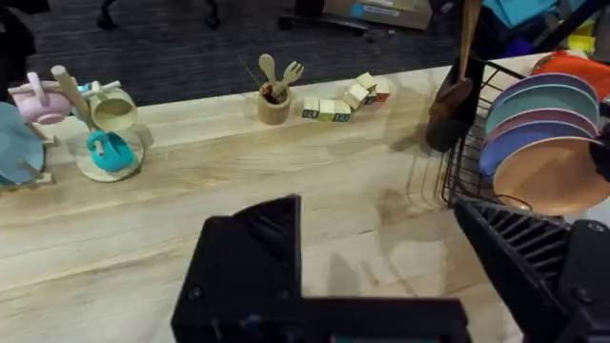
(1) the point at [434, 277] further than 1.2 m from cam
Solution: no
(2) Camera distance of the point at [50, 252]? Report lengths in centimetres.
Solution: 51 cm
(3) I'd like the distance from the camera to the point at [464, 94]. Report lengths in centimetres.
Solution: 49 cm
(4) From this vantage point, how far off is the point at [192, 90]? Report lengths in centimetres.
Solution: 168 cm
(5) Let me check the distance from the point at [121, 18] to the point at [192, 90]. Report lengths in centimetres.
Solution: 58 cm
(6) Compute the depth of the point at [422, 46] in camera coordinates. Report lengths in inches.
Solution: 81 in
